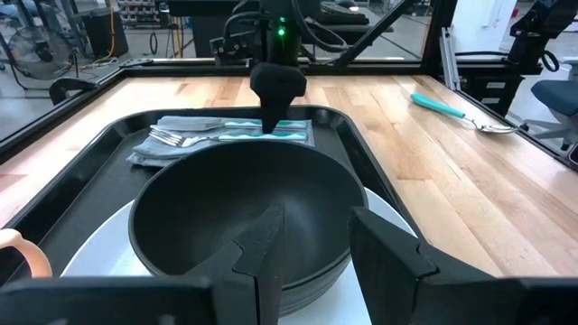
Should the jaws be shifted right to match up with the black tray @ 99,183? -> no
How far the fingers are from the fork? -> approximately 32.5 cm
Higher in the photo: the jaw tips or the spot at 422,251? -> the jaw tips
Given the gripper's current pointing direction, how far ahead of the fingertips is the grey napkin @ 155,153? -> approximately 24.7 cm
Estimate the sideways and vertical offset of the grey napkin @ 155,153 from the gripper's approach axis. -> left: 17.9 cm, down: 5.5 cm
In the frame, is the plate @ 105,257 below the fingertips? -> yes
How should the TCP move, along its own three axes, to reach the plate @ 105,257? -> left: 15.2 cm, down: 8.6 cm, forward: 8.6 cm
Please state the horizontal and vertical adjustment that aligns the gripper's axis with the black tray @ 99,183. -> left: 24.1 cm, down: 8.5 cm
